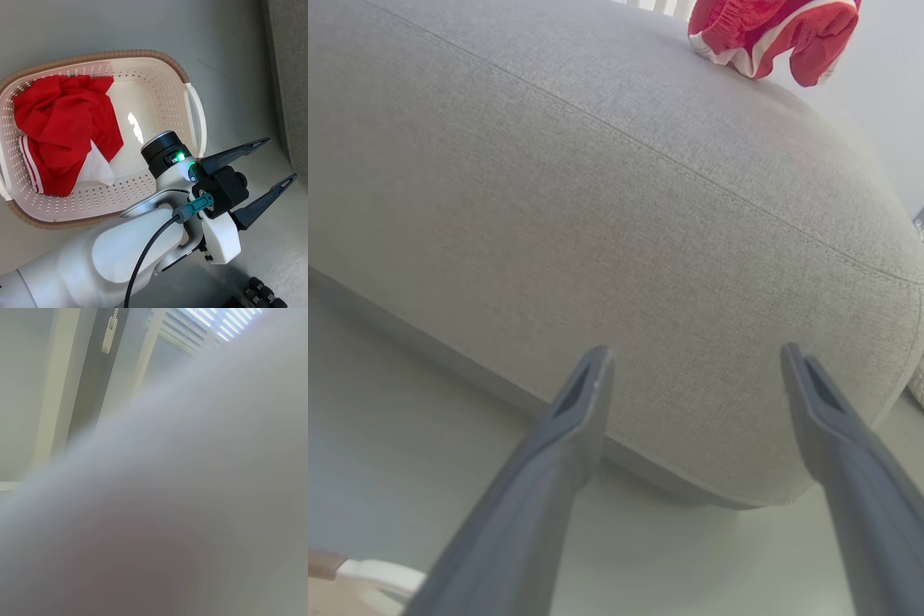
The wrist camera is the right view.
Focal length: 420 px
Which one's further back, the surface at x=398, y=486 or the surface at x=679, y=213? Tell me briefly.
It would be the surface at x=398, y=486.
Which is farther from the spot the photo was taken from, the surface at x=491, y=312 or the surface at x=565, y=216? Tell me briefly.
It would be the surface at x=491, y=312.
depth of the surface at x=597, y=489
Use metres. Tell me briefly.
About 0.451 m from the camera.
